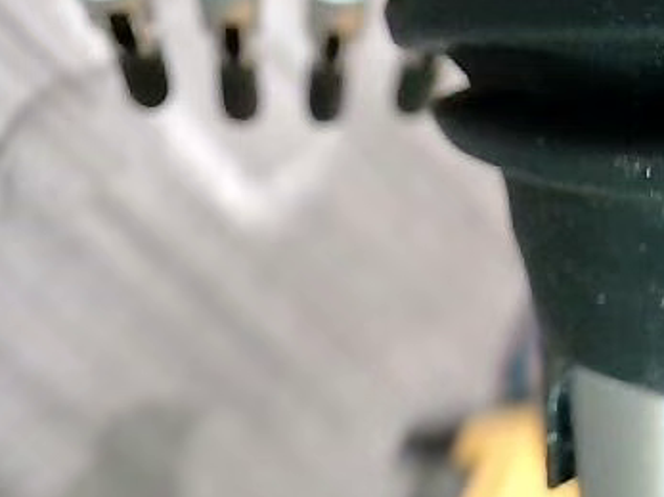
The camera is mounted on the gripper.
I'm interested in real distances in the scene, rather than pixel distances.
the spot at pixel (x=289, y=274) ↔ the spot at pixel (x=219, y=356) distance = 139 millimeters
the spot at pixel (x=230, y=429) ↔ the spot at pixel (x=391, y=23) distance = 561 millimeters
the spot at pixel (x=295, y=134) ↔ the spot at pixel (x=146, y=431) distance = 433 millimeters
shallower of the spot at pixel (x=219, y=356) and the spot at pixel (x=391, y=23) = the spot at pixel (x=391, y=23)
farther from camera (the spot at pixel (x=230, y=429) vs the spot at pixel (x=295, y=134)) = the spot at pixel (x=295, y=134)
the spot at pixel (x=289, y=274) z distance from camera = 697 millimeters
